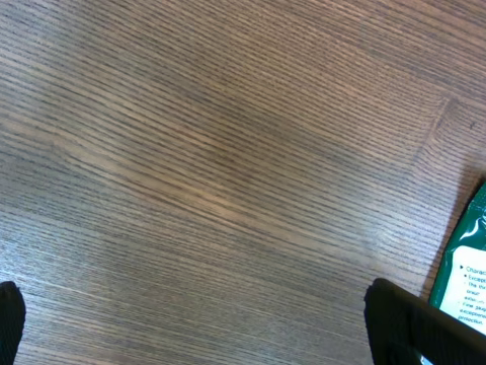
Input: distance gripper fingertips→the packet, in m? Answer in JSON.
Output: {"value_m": 0.181}
